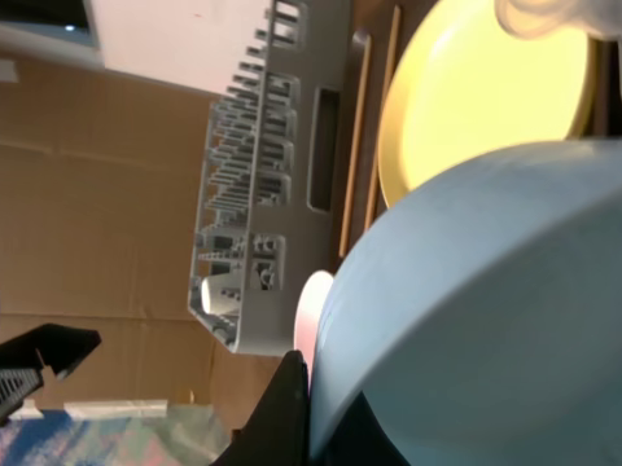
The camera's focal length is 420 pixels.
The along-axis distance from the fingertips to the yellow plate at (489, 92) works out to 21.9 centimetres.
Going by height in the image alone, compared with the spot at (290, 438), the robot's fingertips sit higher.
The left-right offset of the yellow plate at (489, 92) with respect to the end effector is 11.8 centimetres to the right.
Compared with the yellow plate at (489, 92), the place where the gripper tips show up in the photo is lower.
